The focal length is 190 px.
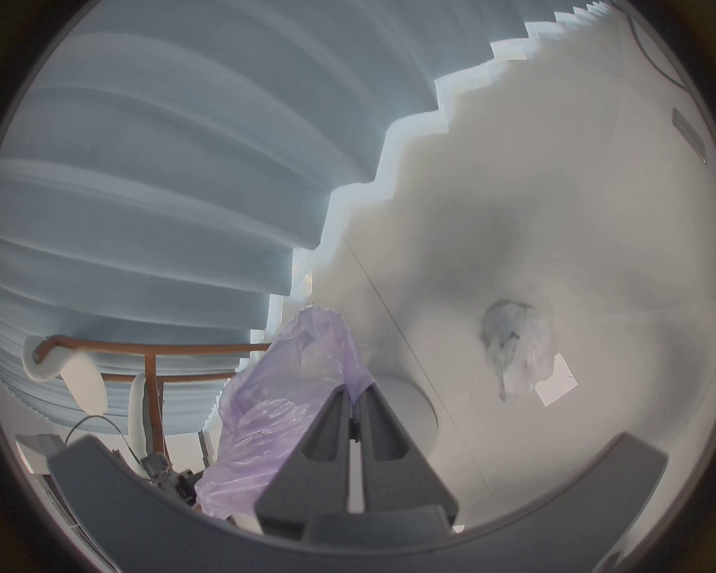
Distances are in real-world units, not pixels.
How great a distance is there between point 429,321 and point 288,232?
0.327m

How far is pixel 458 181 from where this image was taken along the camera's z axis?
27.3 cm

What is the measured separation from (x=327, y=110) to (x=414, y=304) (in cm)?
35.4

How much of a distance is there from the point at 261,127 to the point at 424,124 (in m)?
0.321

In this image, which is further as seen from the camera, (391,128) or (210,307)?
(210,307)

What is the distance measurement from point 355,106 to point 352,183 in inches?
6.49

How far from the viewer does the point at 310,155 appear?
1.095ft

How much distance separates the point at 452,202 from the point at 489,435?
0.358 meters

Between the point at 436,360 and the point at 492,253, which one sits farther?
the point at 436,360

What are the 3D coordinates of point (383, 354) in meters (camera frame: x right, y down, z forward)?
(0.046, 0.127, 0.341)

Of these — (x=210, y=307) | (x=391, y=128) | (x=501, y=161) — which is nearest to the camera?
(x=501, y=161)

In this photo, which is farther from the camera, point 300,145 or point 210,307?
point 210,307

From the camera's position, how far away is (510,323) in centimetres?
18.1

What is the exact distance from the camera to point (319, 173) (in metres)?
0.390

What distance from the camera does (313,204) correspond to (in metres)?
0.410

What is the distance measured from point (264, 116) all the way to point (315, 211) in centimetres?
22.1

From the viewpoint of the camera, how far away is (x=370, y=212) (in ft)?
1.319

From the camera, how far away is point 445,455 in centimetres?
22.7

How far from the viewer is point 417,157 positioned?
331mm

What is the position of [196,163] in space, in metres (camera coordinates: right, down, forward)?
(-0.263, -0.197, 0.223)

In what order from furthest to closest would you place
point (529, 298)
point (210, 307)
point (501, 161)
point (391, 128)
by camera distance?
point (210, 307)
point (391, 128)
point (501, 161)
point (529, 298)

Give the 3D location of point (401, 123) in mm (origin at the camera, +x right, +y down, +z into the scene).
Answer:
(98, -368, 356)

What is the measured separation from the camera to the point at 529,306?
19.0cm
